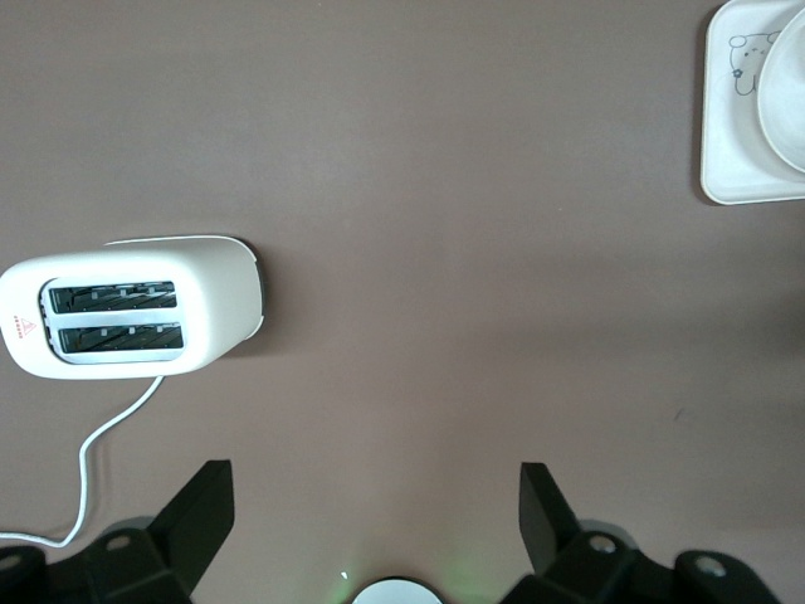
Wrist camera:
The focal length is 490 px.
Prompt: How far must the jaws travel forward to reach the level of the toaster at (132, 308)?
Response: 12.9 in.

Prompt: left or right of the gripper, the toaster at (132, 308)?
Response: Left.

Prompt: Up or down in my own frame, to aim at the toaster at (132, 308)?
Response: Up.

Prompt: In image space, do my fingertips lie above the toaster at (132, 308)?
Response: No.

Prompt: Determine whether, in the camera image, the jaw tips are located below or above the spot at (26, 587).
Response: Above.

